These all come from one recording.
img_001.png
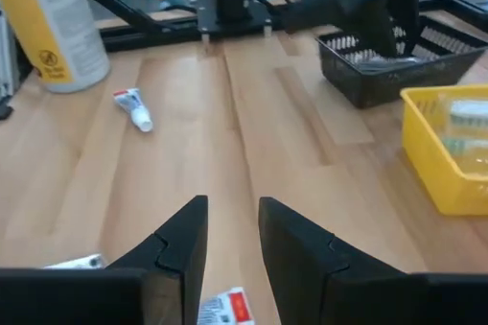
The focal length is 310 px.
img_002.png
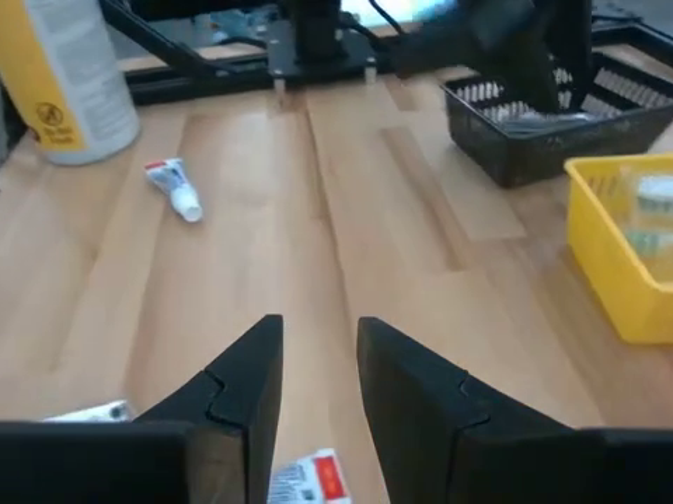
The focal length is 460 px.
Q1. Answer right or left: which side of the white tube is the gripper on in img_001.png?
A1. Right.

